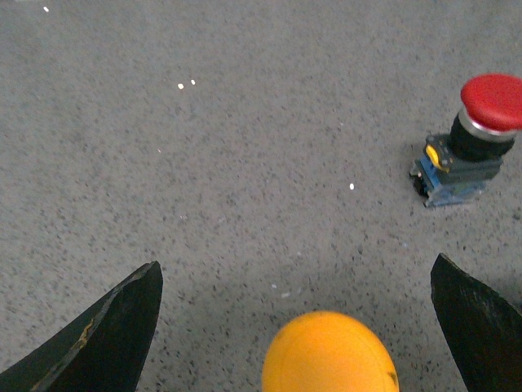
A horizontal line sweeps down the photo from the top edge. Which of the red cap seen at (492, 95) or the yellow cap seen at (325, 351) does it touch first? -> The red cap
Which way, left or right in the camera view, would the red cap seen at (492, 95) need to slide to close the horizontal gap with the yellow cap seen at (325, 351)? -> Left
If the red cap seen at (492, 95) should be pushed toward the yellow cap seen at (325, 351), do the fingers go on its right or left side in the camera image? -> Right
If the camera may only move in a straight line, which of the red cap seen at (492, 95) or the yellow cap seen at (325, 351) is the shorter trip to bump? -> The yellow cap
